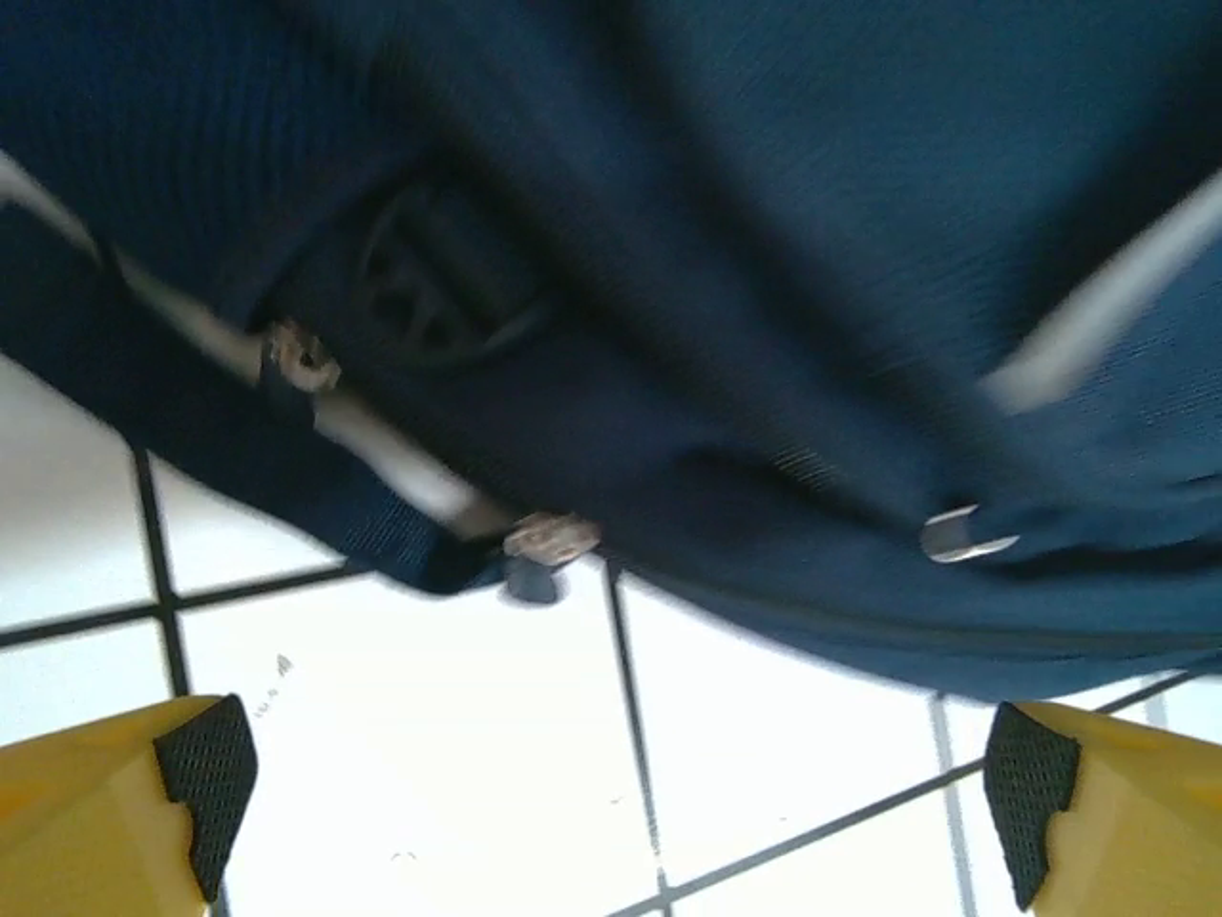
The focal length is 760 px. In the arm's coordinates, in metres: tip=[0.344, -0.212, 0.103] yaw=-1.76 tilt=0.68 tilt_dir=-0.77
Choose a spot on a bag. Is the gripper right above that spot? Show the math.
Bag: pixel (846, 297)
Where the gripper would land: (457, 640)
Offset right in the picture ≈ 0.037 m
Offset up in the picture ≈ 0.060 m
Picture right, in the arm's axes = (cos(yaw), sin(yaw)) = (cos(-1.76), sin(-1.76)) = (-0.188, -0.982)
Picture up, in the arm's axes = (-sin(yaw), cos(yaw)) = (0.982, -0.188)
Move = offset right × picture right + offset up × picture up = 0.037 × (-0.188, -0.982) + 0.060 × (0.982, -0.188) = (0.052, -0.048) m
Target = tip + move = (0.344, -0.212) + (0.052, -0.048) = (0.396, -0.260) m
Length of the move = √(0.052² + (-0.048)²) = 0.071 m
Lined up (within 0.02 m)? 0.071 ≥ 0.02, so no
